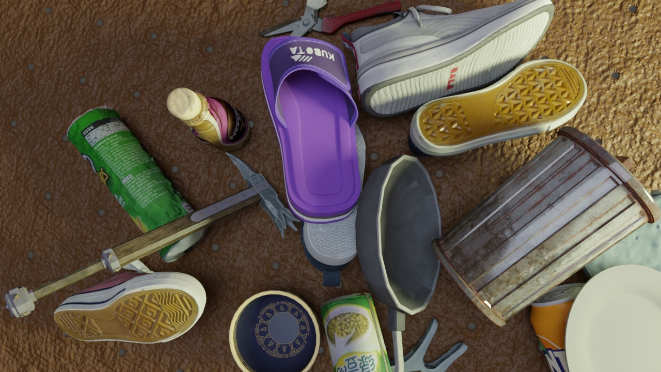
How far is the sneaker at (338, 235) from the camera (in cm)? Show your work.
Edge pixels: (356, 126), (340, 287)
Physical size parallel to the image plane: about 20.3 cm
Size in pixels = sqrt((356 - 340)^2 + (287 - 126)^2) = 162 px
Focal length: about 470 px
Distance = focal length * physical size / size in pixels = 470 * 20.3 / 162 = 58.9 cm
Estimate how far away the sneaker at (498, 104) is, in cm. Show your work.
Edge pixels: (409, 129), (586, 84)
Physical size parallel to the image plane: about 22.3 cm
Size in pixels = sqrt((586 - 409)^2 + (129 - 84)^2) = 183 px
Distance = focal length * physical size / size in pixels = 470 * 22.3 / 183 = 57.3 cm
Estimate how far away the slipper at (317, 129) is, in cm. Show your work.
Edge pixels: (296, 37), (335, 221)
Physical size parallel to the image plane: about 21.7 cm
Size in pixels = sqrt((335 - 296)^2 + (221 - 37)^2) = 188 px
Distance = focal length * physical size / size in pixels = 470 * 21.7 / 188 = 54.2 cm
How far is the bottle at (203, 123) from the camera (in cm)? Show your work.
Edge pixels: (167, 98), (249, 138)
Physical size parallel to the image plane: about 11.1 cm
Size in pixels = sqrt((249 - 167)^2 + (138 - 98)^2) = 91 px
Distance = focal length * physical size / size in pixels = 470 * 11.1 / 91 = 57.3 cm
